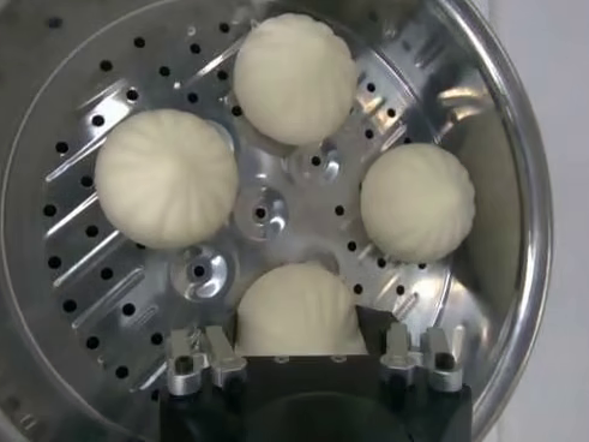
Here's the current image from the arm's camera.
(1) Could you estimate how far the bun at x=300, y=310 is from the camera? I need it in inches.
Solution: 9.0 in
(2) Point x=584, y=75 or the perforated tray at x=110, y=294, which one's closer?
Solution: the perforated tray at x=110, y=294
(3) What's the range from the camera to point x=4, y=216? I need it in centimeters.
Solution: 19.5 cm
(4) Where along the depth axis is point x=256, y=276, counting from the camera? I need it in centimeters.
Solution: 23.9 cm
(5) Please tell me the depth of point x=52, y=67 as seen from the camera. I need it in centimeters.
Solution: 21.0 cm
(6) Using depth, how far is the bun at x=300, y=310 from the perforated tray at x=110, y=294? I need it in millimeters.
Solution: 106 mm
